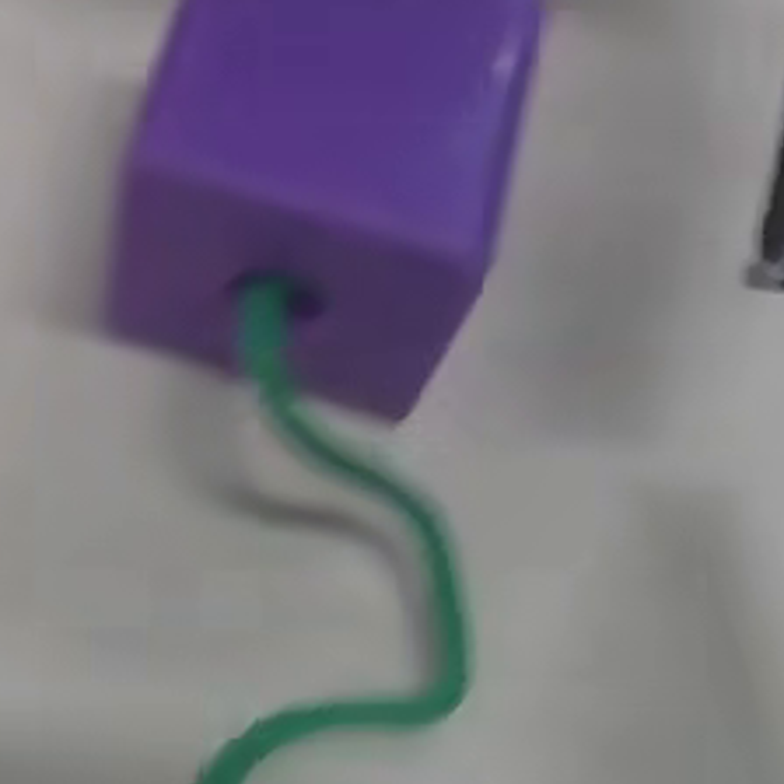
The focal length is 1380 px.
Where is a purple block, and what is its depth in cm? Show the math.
Location: (337, 148)
Edge pixels: (145, 100), (502, 214)
Apparent size = √((502 − 145)² + (214 − 100)²) = 375 px
Real size ≈ 2.8 cm
Depth = focal length × real size ÷ apparent size = 1380 × 2.8 ÷ 375 = 10.3 cm
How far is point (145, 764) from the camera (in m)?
0.10
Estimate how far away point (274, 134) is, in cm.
10.3
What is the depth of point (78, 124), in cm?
13.2
